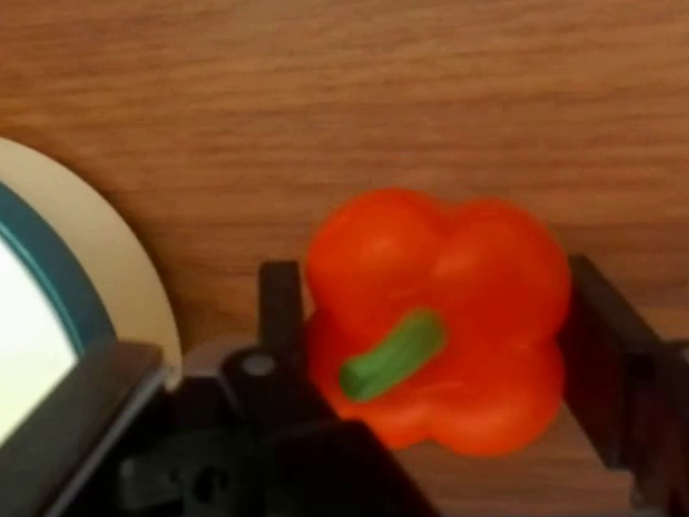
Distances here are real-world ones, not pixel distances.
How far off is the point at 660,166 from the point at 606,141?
13 mm

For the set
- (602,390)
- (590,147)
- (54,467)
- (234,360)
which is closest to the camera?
(54,467)

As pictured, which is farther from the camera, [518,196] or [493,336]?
[518,196]

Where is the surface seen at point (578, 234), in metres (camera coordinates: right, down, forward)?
(0.055, -0.006, 0.216)

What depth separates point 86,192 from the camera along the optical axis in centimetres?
21.3

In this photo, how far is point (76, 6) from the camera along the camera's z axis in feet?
0.73

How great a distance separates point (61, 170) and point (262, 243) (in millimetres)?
53

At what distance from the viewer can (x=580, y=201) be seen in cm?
21.4

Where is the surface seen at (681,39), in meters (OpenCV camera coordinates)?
(0.074, -0.049, 0.204)

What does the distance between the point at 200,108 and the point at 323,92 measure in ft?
0.10

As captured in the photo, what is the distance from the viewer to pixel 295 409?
4.51 inches

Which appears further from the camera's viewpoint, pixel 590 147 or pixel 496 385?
pixel 590 147

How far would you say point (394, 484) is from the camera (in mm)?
94

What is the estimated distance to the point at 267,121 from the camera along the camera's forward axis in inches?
8.71

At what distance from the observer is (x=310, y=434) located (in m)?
0.10

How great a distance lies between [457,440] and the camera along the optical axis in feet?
0.51

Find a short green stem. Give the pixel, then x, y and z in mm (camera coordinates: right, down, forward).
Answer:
[394, 358], at (8, 16, 144)

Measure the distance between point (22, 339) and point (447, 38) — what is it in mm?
134
